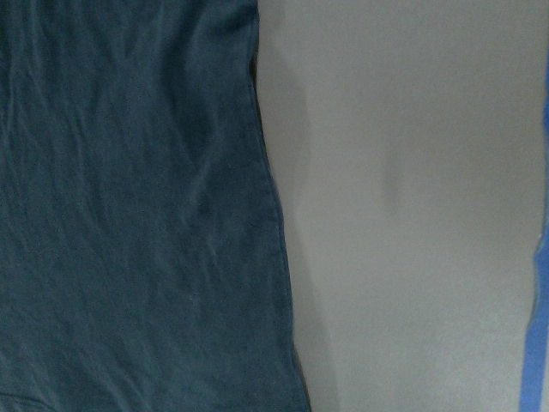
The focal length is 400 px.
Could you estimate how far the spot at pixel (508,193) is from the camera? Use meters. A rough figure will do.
0.18 meters.

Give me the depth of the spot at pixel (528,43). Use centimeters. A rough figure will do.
17 centimeters.

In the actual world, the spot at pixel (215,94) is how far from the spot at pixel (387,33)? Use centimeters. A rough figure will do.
9 centimeters.

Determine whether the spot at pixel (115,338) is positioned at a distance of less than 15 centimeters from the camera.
No.

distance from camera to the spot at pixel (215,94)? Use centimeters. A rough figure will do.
21 centimeters.

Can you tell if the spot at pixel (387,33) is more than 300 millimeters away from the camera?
No.

